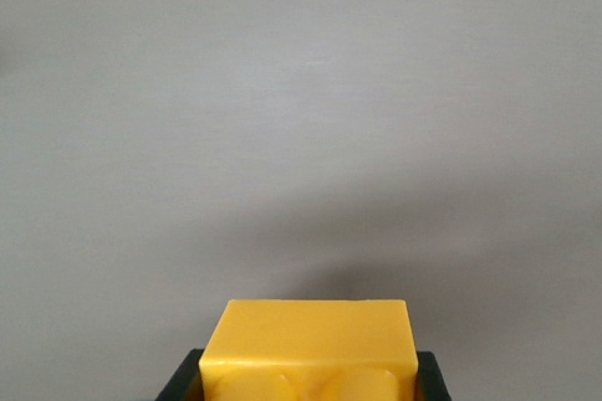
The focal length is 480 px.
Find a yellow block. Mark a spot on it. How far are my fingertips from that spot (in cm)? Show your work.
Where the fingertips would meet: pixel (311, 373), depth ≈ 16.4 cm
Yellow block: pixel (315, 375), depth ≈ 13.5 cm
Ahead = object depth - fingertip depth = 13.5 - 16.4 = -2.9 cm
Right of the fingertips ≈ 0.3 cm
Down from the fingertips ≈ -1.0 cm
Straight-line distance = sqrt(ahead^2 + right^2 + down^2) = sqrt((-2.9)^2 + 0.3^2 + (-1.0)^2) = 3.1 cm
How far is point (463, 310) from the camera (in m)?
0.302
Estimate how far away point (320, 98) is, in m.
0.286
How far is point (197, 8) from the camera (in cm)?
27.8
